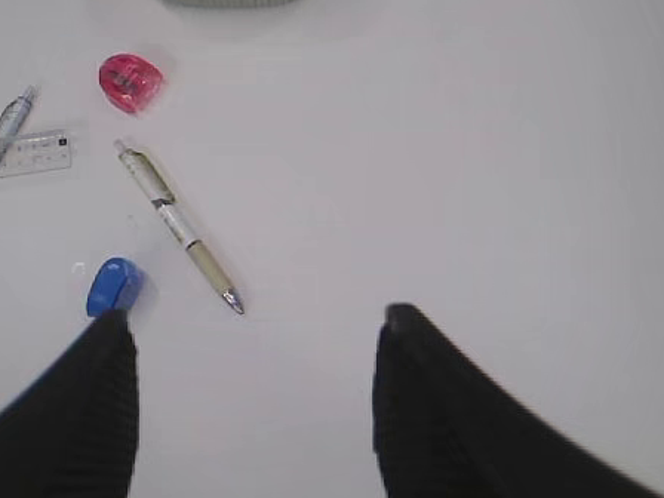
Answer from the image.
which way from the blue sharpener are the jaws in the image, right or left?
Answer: right
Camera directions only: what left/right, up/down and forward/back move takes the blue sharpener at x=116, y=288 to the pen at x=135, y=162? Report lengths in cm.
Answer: right: 0 cm, then up: 8 cm, then forward: 6 cm
